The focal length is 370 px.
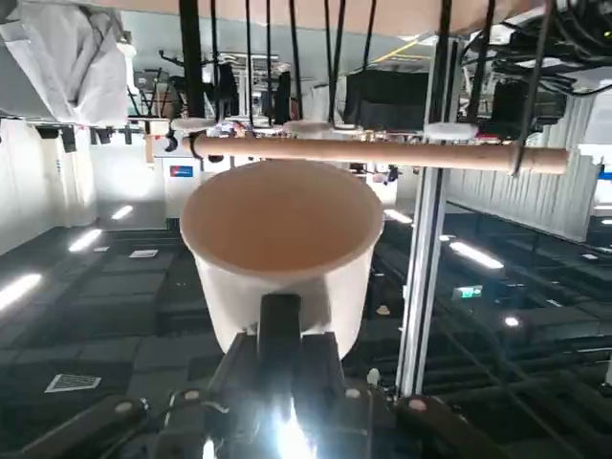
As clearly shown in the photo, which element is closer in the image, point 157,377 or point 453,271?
point 157,377

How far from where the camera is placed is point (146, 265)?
594.2 cm

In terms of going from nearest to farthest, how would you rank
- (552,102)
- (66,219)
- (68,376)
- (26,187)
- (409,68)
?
(68,376)
(552,102)
(409,68)
(26,187)
(66,219)

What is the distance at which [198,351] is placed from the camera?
416.7 centimetres

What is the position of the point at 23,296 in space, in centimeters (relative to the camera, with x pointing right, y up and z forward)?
(-380.9, -84.7, 489.0)

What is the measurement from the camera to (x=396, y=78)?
4.897m

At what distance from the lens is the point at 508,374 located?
13.300ft

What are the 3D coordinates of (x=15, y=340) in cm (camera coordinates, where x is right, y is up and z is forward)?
(-330.3, -121.1, 413.2)

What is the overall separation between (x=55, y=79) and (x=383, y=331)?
13.612 ft

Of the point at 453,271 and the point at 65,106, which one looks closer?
the point at 65,106

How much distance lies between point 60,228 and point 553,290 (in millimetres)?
8339

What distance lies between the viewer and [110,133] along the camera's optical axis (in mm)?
6486

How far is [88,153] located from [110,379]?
4601mm

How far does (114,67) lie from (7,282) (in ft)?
17.560

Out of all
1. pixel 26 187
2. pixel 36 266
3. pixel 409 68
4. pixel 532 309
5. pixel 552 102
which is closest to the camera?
pixel 552 102

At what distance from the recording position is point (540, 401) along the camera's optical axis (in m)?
3.696

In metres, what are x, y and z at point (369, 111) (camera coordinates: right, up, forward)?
(0.822, 1.656, 5.007)

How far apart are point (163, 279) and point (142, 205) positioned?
7.027 feet

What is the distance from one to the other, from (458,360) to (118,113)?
13.770ft

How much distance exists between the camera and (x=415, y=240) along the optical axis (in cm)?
70.3

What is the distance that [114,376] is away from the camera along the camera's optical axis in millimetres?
3750

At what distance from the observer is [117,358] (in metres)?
3.977

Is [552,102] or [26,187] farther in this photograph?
[26,187]
